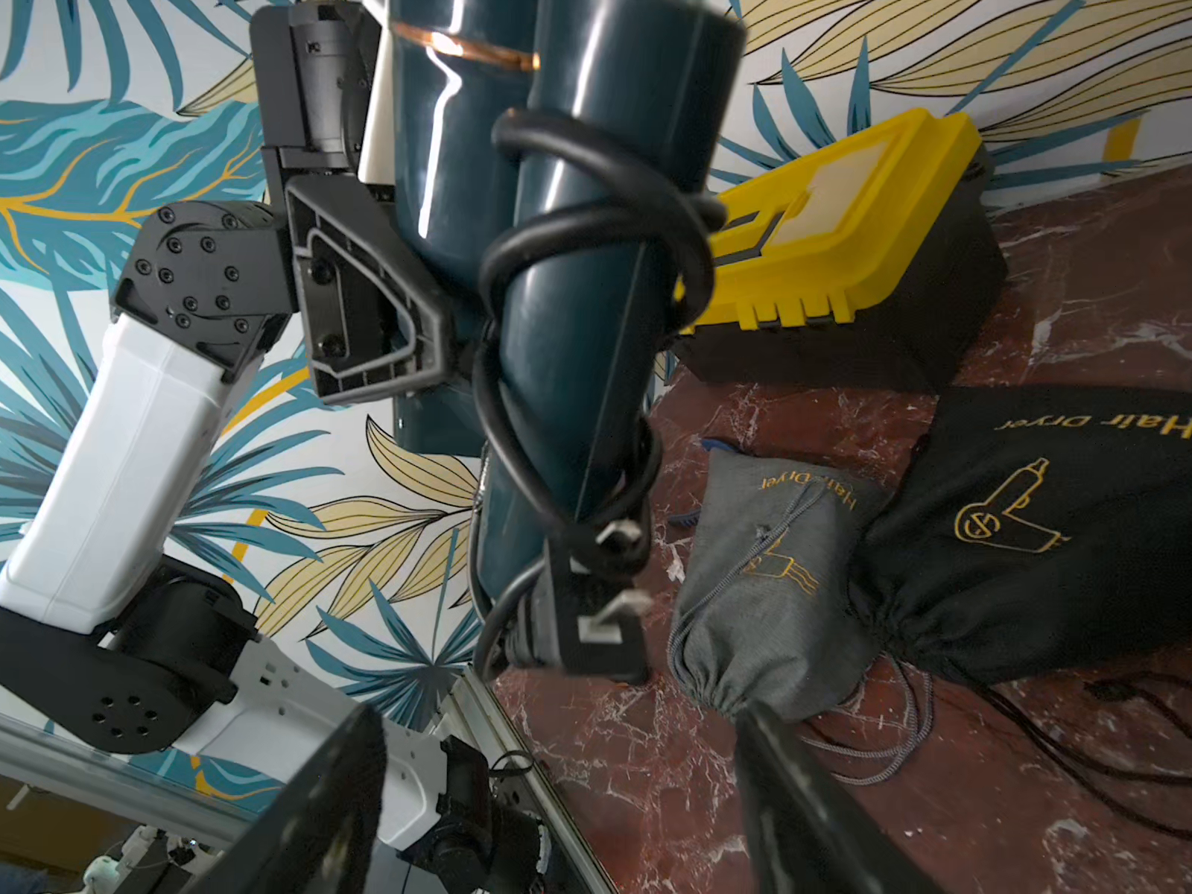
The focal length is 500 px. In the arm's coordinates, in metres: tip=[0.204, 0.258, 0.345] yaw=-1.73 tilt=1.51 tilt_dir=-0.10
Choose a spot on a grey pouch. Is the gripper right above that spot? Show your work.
Grey pouch: at (769, 641)
Spot straight below the gripper: below the picture
Error right in the picture ≈ -0.037 m
Error up in the picture ≈ 0.184 m
Picture right, in the arm's axes = (cos(yaw), sin(yaw)) = (cos(-1.73), sin(-1.73)) = (-0.159, -0.987)
Picture up, in the arm's axes = (-sin(yaw), cos(yaw)) = (0.987, -0.159)
Move = error right × picture right + error up × picture up = -0.037 × (-0.159, -0.987) + 0.184 × (0.987, -0.159) = (0.187, 0.007) m
Target = tip + move = (0.204, 0.258) + (0.187, 0.007) = (0.391, 0.265) m
Distance to move = √(0.187² + 0.007²) = 0.187 m
Lined up (within 0.02 m)? 0.187 ≥ 0.02, so no
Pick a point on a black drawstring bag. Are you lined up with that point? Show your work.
Black drawstring bag: at (1082, 519)
Spot straight below the gripper: below the picture
Error right in the picture ≈ 0.148 m
Error up in the picture ≈ 0.165 m
Picture right, in the arm's axes = (cos(yaw), sin(yaw)) = (cos(-1.73), sin(-1.73)) = (-0.159, -0.987)
Picture up, in the arm's axes = (-sin(yaw), cos(yaw)) = (0.987, -0.159)
Move = error right × picture right + error up × picture up = 0.148 × (-0.159, -0.987) + 0.165 × (0.987, -0.159) = (0.139, -0.172) m
Target = tip + move = (0.204, 0.258) + (0.139, -0.172) = (0.343, 0.086) m
Distance to move = √(0.139² + (-0.172)²) = 0.221 m
Lined up (within 0.02 m)? 0.221 ≥ 0.02, so no
